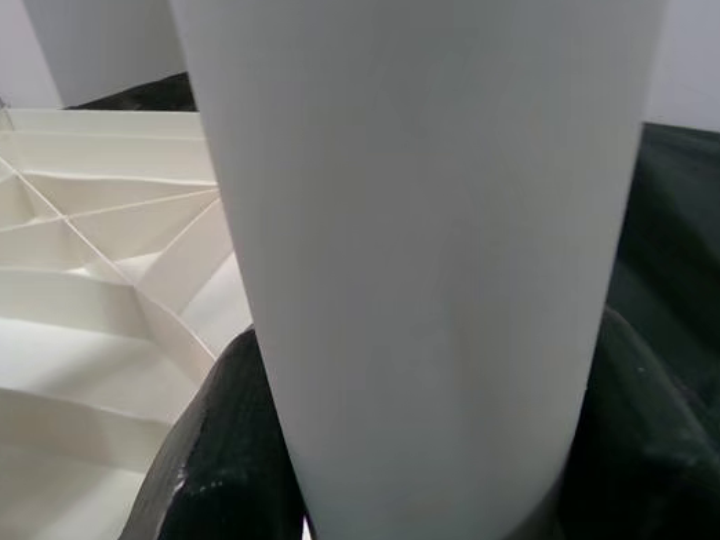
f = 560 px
- Estimate, in the real 3D scene, the distance from the surface at (x=460, y=53) to the surface at (x=639, y=362).
- 4.0 cm
- what is distance of the surface at (x=523, y=474) to the camera
- 5.8 cm
- depth from camera for the surface at (x=639, y=362)
- 6.2 cm
- Give the depth of the surface at (x=175, y=437) relative to the camera.
- 6.2 cm
- Let me check the distance from the surface at (x=555, y=448) to the surface at (x=341, y=521).
- 2.5 cm
- What depth does the camera see the surface at (x=555, y=448) at?
- 5.9 cm
